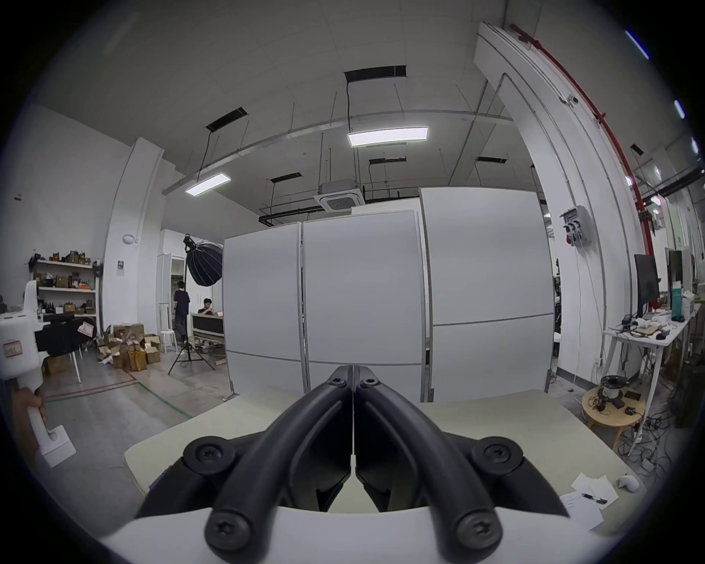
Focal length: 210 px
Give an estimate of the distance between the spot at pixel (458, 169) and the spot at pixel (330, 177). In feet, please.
15.3 ft

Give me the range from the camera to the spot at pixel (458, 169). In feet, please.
20.1 ft

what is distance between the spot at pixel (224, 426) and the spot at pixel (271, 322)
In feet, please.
3.6 ft

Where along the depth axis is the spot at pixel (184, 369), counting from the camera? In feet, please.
8.0 ft

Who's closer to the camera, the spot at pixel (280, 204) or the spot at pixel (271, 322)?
The spot at pixel (271, 322)

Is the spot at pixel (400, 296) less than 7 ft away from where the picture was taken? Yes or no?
Yes

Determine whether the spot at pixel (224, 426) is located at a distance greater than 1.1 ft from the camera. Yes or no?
Yes

